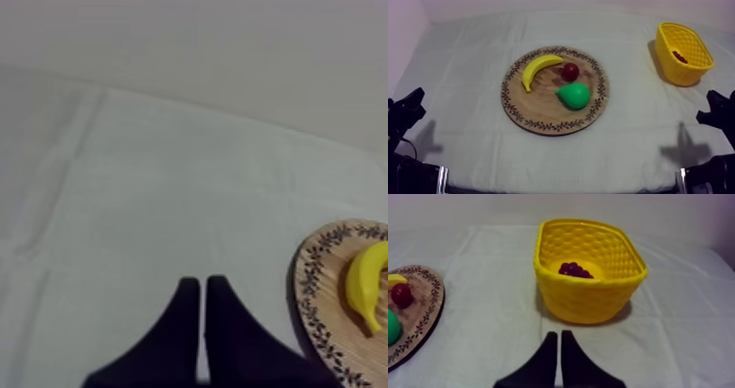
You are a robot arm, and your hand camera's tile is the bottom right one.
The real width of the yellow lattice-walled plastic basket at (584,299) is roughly 16.4 cm.
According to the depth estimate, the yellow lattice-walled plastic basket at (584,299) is 28.8 cm from the camera.
